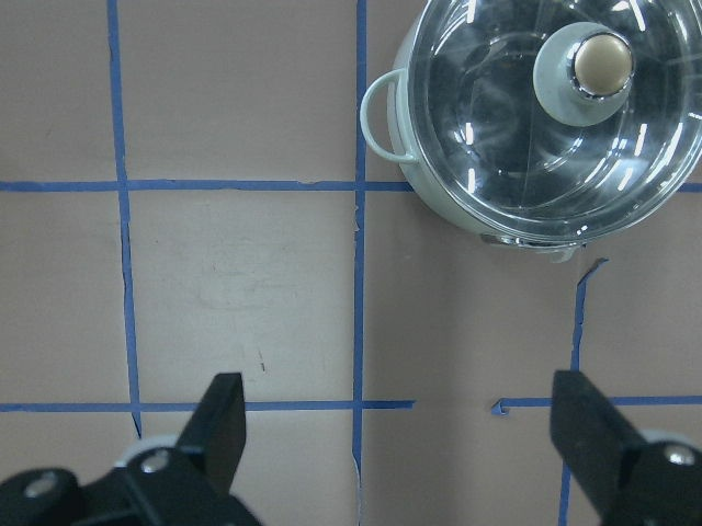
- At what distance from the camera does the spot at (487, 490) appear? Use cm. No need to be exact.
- approx. 59 cm
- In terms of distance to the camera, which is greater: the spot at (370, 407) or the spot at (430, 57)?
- the spot at (370, 407)
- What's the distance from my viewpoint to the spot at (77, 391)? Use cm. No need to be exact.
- approx. 55 cm
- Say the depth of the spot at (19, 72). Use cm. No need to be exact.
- approx. 49 cm
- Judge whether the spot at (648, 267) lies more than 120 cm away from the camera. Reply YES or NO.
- NO
